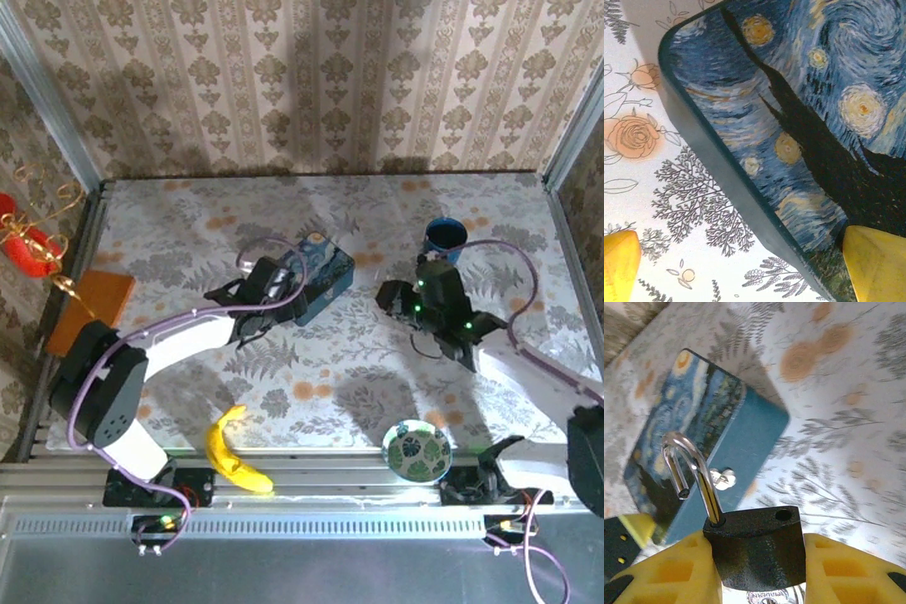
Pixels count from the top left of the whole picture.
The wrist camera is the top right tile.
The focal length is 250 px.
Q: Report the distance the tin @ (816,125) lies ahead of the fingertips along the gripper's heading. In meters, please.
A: 0.023 m.
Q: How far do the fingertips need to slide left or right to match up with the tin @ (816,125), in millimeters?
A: 30 mm to the right.
